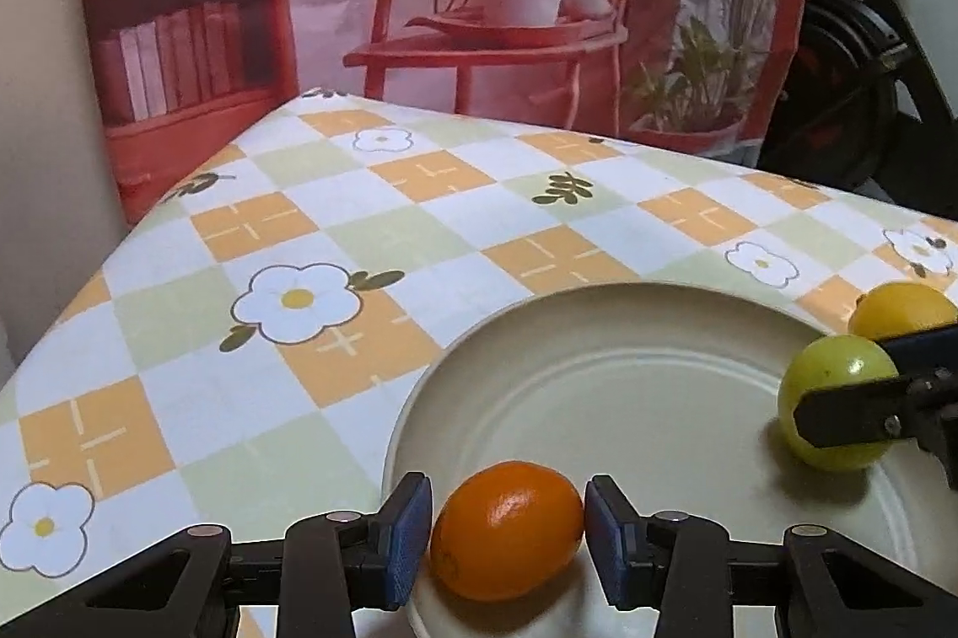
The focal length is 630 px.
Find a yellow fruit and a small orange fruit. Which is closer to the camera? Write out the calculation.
Yellow fruit: pixel (904, 311), depth ≈ 21.8 cm
Small orange fruit: pixel (508, 530), depth ≈ 14.3 cm
Depths: 14.3 < 21.8
Answer: small orange fruit
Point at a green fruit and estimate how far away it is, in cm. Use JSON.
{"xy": [835, 364], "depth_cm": 18.5}
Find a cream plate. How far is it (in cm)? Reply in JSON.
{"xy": [600, 378], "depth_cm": 22.8}
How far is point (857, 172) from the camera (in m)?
1.21
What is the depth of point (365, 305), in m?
0.26
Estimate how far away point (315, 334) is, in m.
0.25
